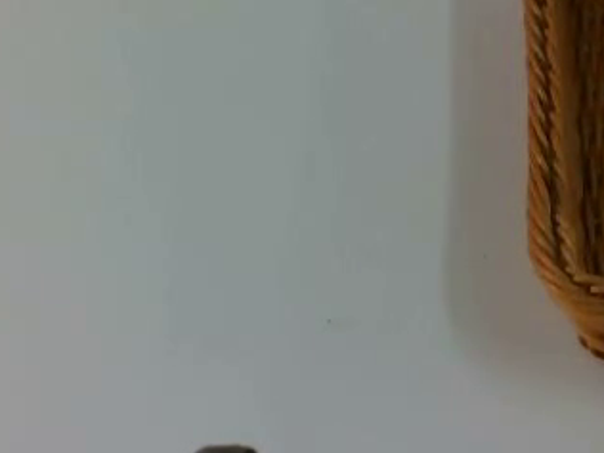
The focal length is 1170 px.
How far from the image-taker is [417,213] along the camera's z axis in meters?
0.50

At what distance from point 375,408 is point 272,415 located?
39 mm

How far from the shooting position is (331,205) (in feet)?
1.66

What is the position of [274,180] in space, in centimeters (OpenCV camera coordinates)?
(-1.2, -2.0, 51.7)

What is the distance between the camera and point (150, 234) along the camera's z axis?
0.50m

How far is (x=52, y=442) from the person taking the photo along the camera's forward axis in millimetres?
439

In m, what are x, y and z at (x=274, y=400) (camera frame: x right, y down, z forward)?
(-0.011, 0.066, 0.448)

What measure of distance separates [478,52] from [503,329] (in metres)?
0.16

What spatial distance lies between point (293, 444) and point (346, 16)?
238mm

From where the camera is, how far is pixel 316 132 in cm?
53.4

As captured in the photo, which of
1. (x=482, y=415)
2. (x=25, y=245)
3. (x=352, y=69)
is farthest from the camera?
(x=352, y=69)

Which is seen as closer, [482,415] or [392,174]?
[482,415]

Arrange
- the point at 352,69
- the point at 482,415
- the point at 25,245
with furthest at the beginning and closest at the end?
the point at 352,69, the point at 25,245, the point at 482,415

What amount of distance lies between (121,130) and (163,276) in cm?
8.7

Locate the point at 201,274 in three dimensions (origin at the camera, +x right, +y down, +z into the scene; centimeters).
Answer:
(-4.2, 2.0, 48.6)

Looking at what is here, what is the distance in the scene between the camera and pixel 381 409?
0.45 metres

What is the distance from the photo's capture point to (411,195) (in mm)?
509

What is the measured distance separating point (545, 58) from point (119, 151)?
193 millimetres

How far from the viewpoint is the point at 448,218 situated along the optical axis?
0.50 metres

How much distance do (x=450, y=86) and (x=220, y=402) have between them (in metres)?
0.20

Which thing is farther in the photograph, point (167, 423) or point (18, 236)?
point (18, 236)

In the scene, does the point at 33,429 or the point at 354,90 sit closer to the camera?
the point at 33,429

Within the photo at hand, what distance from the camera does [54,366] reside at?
0.46m
